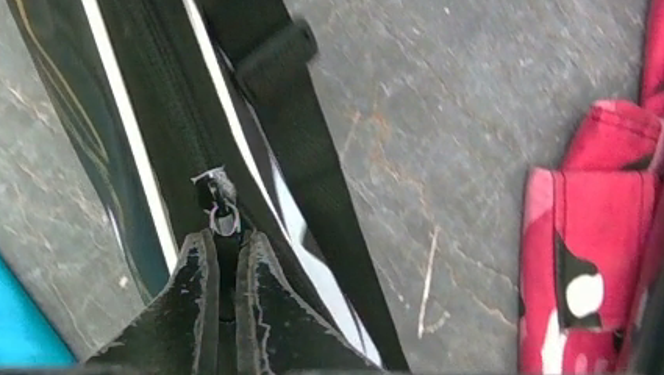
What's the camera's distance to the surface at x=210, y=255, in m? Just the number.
0.124
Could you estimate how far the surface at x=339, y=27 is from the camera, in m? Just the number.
0.412
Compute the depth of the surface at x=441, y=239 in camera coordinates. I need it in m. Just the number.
0.439
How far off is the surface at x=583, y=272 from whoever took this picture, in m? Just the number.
0.453
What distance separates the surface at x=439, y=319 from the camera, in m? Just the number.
0.439
